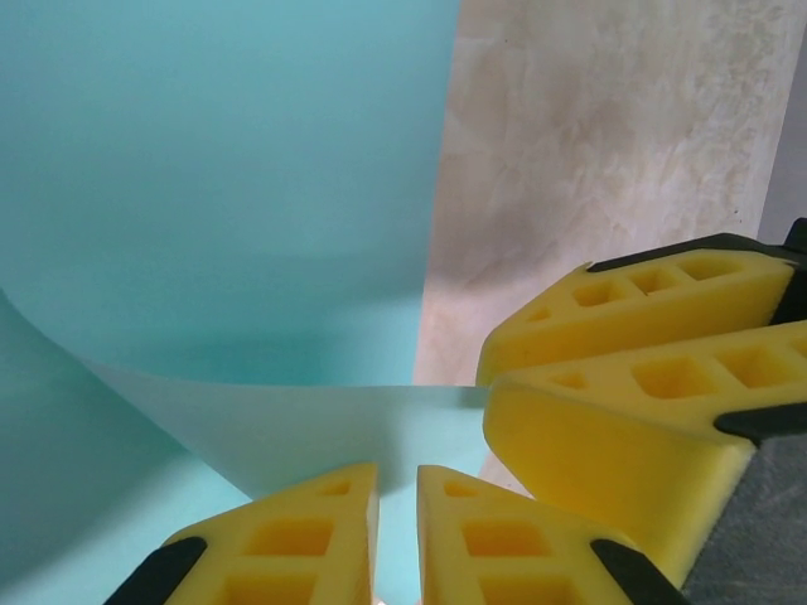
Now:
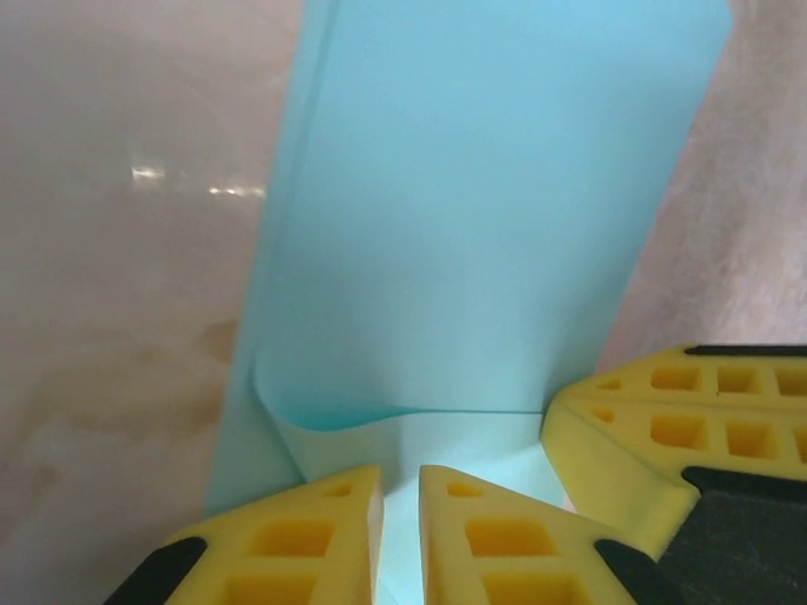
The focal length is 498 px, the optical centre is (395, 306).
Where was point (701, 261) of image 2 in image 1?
[536, 122]
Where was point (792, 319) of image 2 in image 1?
[655, 193]
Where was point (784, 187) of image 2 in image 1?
[617, 51]
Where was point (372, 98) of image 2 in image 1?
out of view
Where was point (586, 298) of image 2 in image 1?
[401, 152]
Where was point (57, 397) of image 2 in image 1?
out of view
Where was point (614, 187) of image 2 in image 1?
[407, 29]
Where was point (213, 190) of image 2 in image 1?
out of view
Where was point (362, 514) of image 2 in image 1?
on the gripper
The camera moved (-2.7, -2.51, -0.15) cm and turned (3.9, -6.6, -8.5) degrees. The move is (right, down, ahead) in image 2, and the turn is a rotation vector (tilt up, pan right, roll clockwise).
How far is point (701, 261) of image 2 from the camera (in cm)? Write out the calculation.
Match in image 1: (536, 122)
Lens distortion: small
Corrected for the turn = (536, 122) rotated by (-3.9, 6.6, 8.5) degrees = (621, 180)
Disparity in y = 180 - 261 = -81 px
Pixels from centre = 180 - 306 = -126 px
Depth = (focal length * move down - pixels from centre * move ahead) / disparity = (498 * (-2.51) - (-126) * (-0.15)) / (-81) = (-1249.98 - 18.9) / (-81) = -1268.88 / (-81) = 15.7 cm
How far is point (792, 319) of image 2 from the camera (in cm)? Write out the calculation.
Match in image 1: (655, 193)
Lens distortion: small
Corrected for the turn = (655, 193) rotated by (-3.9, 6.6, 8.5) degrees = (742, 267)
Disparity in y = 267 - 319 = -52 px
Pixels from centre = 267 - 306 = -39 px
Depth = (focal length * move down - pixels from centre * move ahead) / disparity = (498 * (-2.51) - (-39) * (-0.15)) / (-52) = (-1249.98 - 5.85) / (-52) = -1255.83 / (-52) = 24.2 cm
